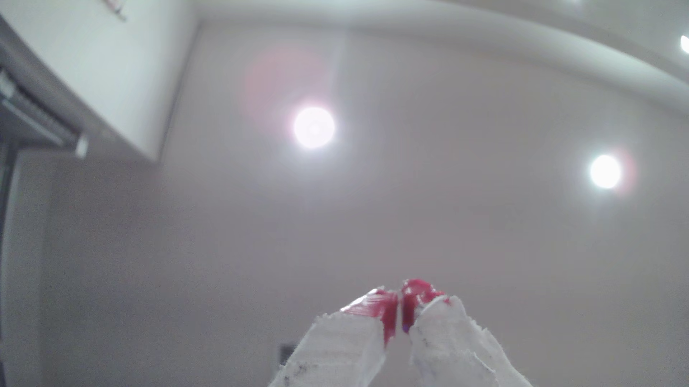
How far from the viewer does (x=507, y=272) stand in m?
0.945

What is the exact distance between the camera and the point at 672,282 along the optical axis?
97.2cm

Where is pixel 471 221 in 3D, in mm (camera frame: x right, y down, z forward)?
(242, 42, 959)

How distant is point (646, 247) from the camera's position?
38.63 inches

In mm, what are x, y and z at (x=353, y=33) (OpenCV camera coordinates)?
(-21, -417, 1025)

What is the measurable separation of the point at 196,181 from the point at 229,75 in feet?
0.879

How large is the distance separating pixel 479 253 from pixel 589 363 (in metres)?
0.442

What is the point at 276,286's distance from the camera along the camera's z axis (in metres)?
0.905

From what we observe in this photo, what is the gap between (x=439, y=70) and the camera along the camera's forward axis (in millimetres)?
1021

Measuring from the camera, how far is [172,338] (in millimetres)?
867

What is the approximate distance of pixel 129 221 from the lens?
35.65 inches

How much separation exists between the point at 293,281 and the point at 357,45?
0.575 m

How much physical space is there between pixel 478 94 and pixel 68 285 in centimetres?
114.4

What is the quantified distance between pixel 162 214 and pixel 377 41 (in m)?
0.657

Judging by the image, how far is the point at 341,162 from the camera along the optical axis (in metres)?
0.962

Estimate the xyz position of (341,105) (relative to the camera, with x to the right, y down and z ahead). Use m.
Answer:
(-0.046, -0.221, 0.986)

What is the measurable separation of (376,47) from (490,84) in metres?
0.295

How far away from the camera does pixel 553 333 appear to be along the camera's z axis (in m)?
0.927
